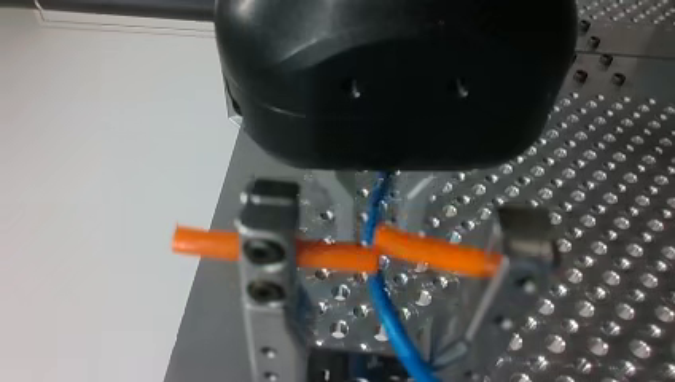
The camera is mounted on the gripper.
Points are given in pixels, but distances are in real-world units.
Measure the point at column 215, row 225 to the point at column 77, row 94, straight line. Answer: About 7.2 inches.
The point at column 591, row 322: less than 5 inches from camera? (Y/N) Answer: N.
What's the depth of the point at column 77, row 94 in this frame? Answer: About 14.1 inches.
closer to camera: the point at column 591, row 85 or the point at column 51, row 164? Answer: The point at column 51, row 164.
